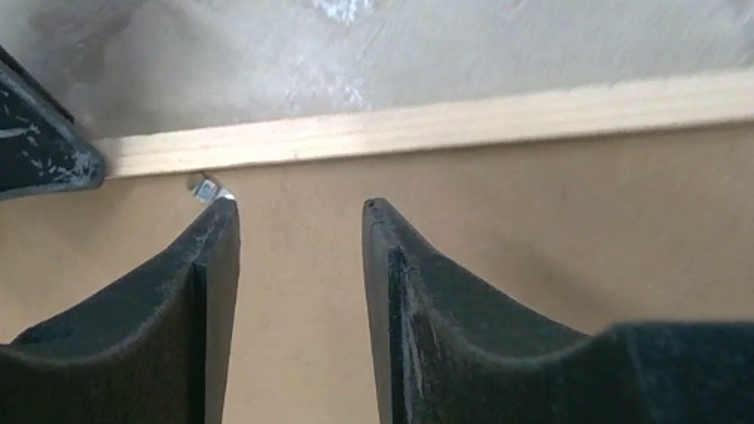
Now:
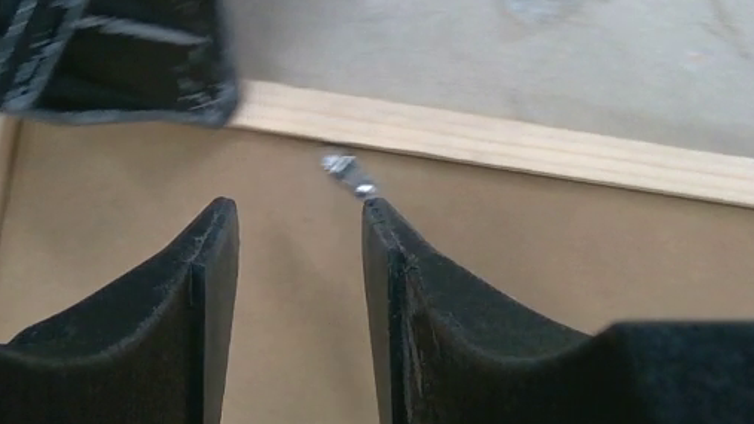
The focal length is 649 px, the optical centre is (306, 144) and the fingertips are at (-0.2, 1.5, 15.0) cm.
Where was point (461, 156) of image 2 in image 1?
[285, 157]
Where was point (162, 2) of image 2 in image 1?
out of view
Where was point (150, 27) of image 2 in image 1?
out of view
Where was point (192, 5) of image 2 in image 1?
[3, 107]
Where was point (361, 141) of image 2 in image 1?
[208, 165]
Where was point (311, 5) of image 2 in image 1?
[173, 61]
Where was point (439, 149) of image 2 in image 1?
[266, 156]
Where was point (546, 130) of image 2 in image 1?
[363, 115]
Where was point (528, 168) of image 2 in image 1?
[340, 154]
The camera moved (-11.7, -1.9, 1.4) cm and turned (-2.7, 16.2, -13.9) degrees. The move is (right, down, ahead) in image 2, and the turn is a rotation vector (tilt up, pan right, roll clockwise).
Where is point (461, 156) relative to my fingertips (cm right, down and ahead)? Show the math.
Same point in image 1: (285, 157)
Lens distortion: small
With the camera's turn undone = (285, 157) rotated by (2.7, -16.2, 13.9) degrees = (97, 98)
Disparity in x = 97 − 461 = -364 px
Pixels from centre = 97 − 306 = -209 px
Depth = (focal length × move right − pixels from centre × move ahead) ÷ disparity = (649 × (-11.7) − (-209) × 1.4) ÷ (-364) = (-7593.3 − (-292.6)) ÷ (-364) = -7300.7 ÷ (-364) = 20.1 cm
Right of the camera = (x − centre x) × depth ÷ focal length = (461 − 306) × 20.1 ÷ 649 = 4.8 cm
Down from the camera = (y − centre y) × depth ÷ focal length = (156 − 144) × 20.1 ÷ 649 = 0.4 cm
From the fingertips = (right, down, depth) − fingertips = (4.8, 0.4, 20.1) − (-0.2, 1.5, 15.0) = (5.0, -1.1, 5.1) cm
Between the fingers? no
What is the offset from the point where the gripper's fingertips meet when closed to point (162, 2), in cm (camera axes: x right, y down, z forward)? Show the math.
Same point in image 1: out of view, so can't triangulate
Depth by eye ≈ 15.2 cm
Right of the camera = (x − centre x) × depth ÷ focal length = (162 − 306) × 15.2 ÷ 649 = -3.4 cm
Down from the camera = (y − centre y) × depth ÷ focal length = (2 − 144) × 15.2 ÷ 649 = -3.3 cm
From the fingertips = (right, down, depth) − fingertips = (-3.4, -3.3, 15.2) − (-0.2, 1.5, 15.0) = (-3.2, -4.8, 0.2) cm
Between the fingers? no
